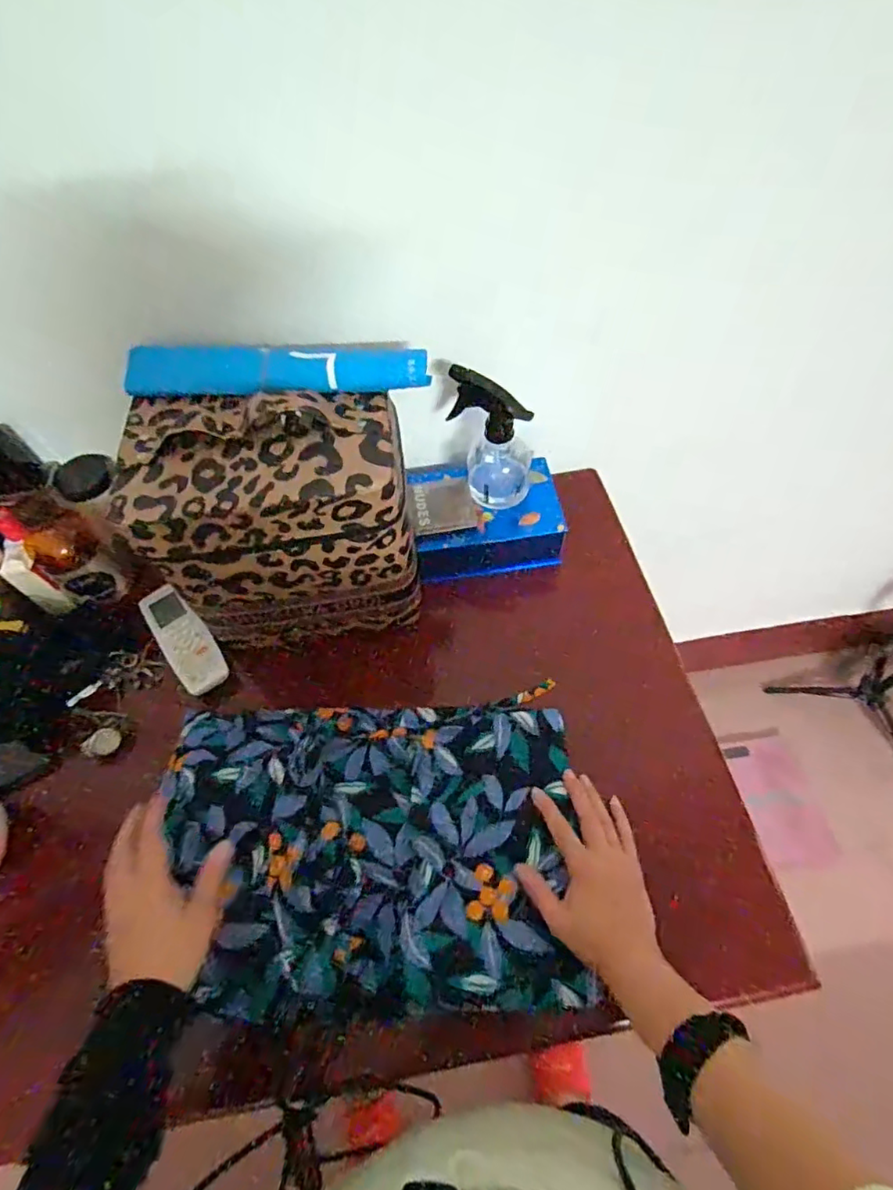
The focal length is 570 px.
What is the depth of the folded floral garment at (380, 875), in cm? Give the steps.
Edges: (165, 814), (571, 814)
Real span ≈ 35.9 cm
Span in the image = 571 − 165 = 406 px
Distance from the camera = focal length × real span ÷ span in the image = 570 × 35.9 ÷ 406 = 50.4 cm
